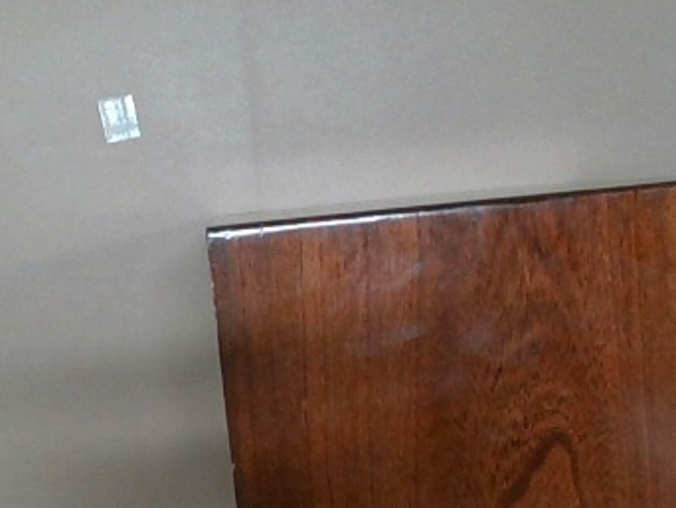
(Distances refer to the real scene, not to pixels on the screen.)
Pixel x=165, y=218 and pixel x=536, y=206 sit about 28.0 cm from each other.
The direct distance between pixel x=346, y=317 and pixel x=36, y=186 works out to 29.0 cm.
When pixel x=89, y=400 and pixel x=346, y=317 are compared by distance to the camera, the closer is pixel x=346, y=317.
Looking through the camera, pixel x=149, y=350 is about 55.0 cm away.
Between pixel x=647, y=42 and pixel x=536, y=206, the one closer to the camera is pixel x=536, y=206.
